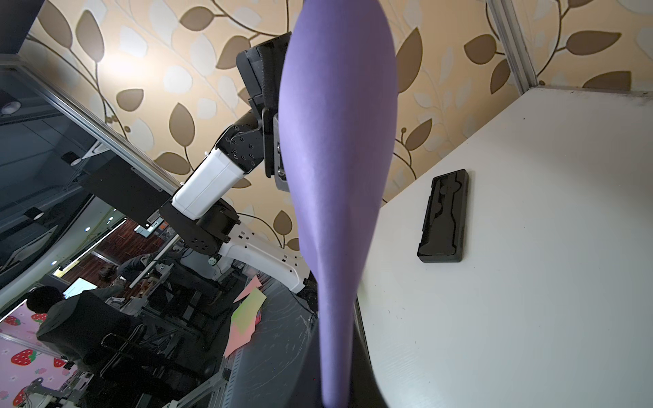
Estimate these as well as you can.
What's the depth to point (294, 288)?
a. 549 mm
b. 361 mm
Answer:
a
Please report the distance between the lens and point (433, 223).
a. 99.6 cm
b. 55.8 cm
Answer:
b
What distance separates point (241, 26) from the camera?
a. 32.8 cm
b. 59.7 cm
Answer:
b
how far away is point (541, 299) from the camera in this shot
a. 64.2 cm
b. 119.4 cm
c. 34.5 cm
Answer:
c
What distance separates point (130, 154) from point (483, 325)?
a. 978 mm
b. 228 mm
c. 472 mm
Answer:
a
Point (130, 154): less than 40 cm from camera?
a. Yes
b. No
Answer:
b
